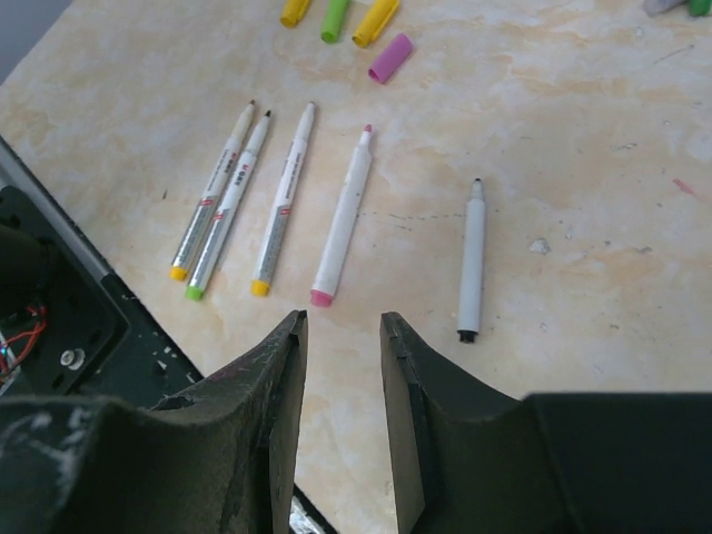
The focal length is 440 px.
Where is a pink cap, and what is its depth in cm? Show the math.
Position in the image: (396, 52)
Opposite edges: (373, 79), (408, 39)
Size in pixels = √((408 − 373)² + (79 − 39)²) = 53 px
Real size ≈ 3.3 cm
Distance = focal length × real size / size in pixels = 440 × 3.3 / 53 = 27.4 cm
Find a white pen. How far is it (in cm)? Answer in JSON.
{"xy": [325, 286], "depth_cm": 23.0}
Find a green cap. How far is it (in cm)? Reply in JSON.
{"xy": [335, 22], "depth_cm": 29.2}
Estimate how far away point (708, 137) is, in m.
0.20
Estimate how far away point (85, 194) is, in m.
0.34
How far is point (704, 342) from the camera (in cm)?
17.5
